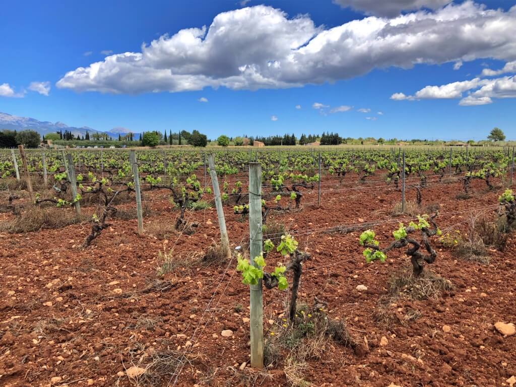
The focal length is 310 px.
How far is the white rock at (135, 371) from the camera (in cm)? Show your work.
Edges: (127, 375), (145, 369)
Actual size ≈ 16.5 cm
Size in pixels = sqrt((145 - 127)^2 + (375 - 369)^2) = 19 px
Distance from the camera = focal length * actual size / size in pixels = 310 * 16.5 / 19 = 269.2 cm
